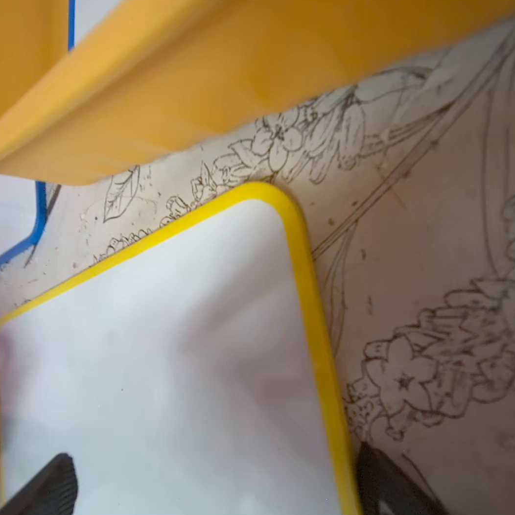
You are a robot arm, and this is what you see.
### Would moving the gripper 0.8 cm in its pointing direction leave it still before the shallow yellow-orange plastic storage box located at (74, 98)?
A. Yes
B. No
A.

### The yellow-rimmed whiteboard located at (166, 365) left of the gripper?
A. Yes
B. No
A.

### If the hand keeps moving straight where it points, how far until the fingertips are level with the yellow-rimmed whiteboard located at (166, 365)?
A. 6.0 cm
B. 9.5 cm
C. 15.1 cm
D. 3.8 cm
A.

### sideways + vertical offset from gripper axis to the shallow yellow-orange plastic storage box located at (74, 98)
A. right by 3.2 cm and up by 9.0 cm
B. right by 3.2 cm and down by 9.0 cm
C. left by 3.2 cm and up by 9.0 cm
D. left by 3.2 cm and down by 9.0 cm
C.

